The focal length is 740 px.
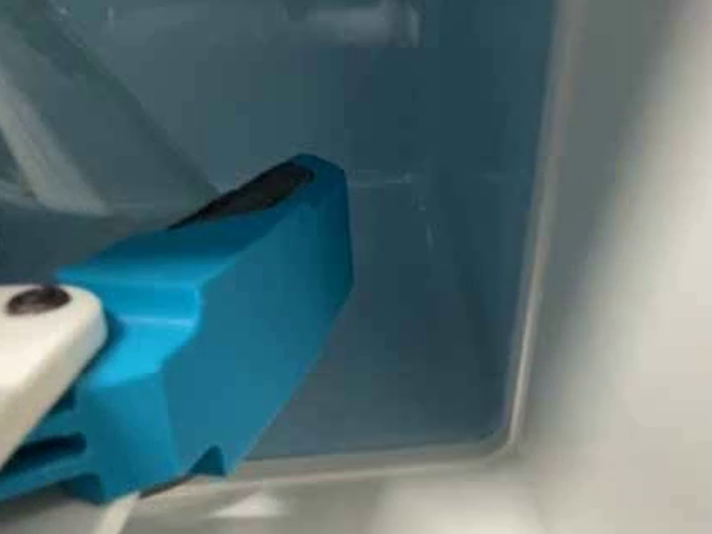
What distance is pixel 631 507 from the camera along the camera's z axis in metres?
0.110

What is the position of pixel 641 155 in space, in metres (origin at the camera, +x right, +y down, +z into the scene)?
(0.040, -0.016, 0.103)

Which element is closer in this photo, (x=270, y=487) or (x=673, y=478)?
(x=673, y=478)

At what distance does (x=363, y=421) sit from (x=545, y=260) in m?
0.070

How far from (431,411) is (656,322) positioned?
0.316 ft

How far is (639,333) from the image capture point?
10.5cm

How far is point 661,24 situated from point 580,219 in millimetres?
38

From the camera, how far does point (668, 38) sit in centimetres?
9.4

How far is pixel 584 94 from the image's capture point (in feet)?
0.397

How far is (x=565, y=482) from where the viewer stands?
0.458ft

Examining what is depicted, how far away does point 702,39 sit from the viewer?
3.38 inches

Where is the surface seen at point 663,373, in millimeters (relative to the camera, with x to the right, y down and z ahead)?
(43, 15, 99)

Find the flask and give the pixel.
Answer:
[4, 65]

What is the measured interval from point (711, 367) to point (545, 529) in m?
0.078

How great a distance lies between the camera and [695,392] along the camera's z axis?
0.297ft

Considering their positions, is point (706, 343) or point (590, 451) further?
point (590, 451)

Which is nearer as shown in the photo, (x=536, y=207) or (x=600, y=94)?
(x=600, y=94)

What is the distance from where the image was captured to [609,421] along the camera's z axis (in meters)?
0.118
